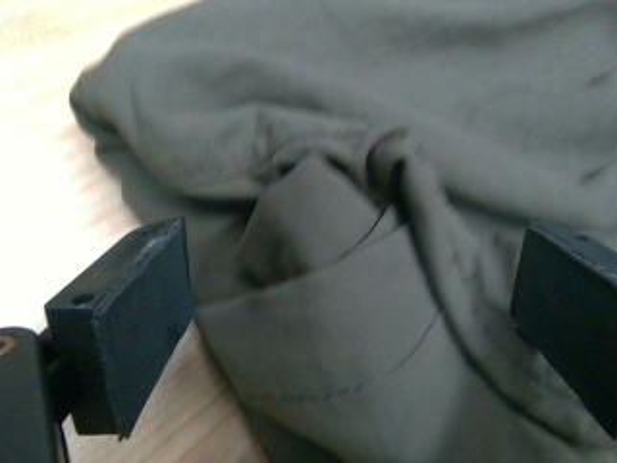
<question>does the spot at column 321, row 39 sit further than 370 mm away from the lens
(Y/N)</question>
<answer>N</answer>
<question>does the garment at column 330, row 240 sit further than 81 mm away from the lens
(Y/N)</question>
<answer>Y</answer>
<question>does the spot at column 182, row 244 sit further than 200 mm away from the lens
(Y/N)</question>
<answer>N</answer>
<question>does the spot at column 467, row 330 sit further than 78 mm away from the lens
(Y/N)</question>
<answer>Y</answer>
